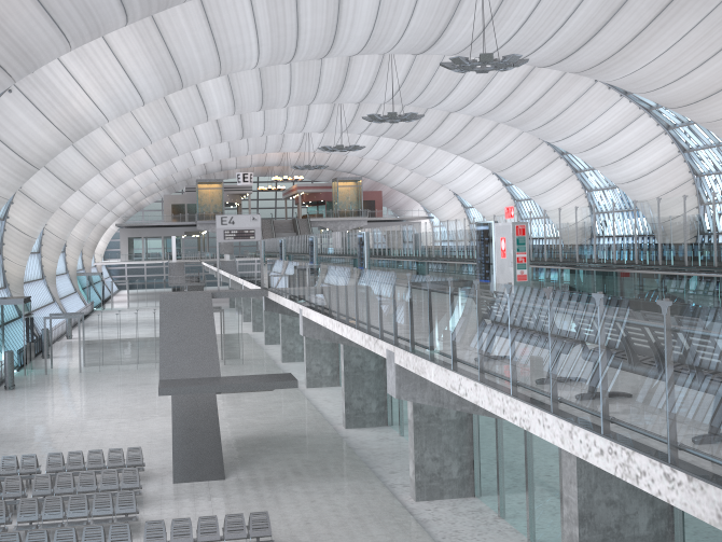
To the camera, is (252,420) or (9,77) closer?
(9,77)

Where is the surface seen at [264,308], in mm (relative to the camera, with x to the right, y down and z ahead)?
(-3367, 1310, 33461)

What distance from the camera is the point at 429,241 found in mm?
35299

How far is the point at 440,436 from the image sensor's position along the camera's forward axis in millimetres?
24418

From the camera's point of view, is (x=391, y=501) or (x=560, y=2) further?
(x=560, y=2)

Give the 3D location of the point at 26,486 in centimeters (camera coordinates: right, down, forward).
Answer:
(-917, 590, 2647)

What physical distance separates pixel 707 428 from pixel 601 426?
4.80ft

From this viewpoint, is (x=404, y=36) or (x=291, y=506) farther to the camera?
(x=404, y=36)

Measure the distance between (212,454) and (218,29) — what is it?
2321 cm

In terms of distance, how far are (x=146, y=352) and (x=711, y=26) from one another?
111 feet

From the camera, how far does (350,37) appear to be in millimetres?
47995

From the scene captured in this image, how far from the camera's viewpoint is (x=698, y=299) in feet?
47.5

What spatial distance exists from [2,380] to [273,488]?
2792 centimetres

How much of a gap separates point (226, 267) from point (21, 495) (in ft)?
106

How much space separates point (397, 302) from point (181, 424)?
1764cm

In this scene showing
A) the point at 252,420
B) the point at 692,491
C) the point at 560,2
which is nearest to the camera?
the point at 692,491

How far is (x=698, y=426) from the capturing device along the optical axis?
5804mm

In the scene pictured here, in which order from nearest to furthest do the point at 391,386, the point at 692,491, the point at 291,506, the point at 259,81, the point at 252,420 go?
the point at 692,491
the point at 391,386
the point at 291,506
the point at 252,420
the point at 259,81

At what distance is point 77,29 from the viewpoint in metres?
29.2

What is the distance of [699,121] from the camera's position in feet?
184

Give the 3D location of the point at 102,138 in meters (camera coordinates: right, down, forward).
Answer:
(-16.80, -8.64, 62.00)

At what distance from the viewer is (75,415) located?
124ft

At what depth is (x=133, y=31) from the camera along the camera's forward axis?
4208 centimetres
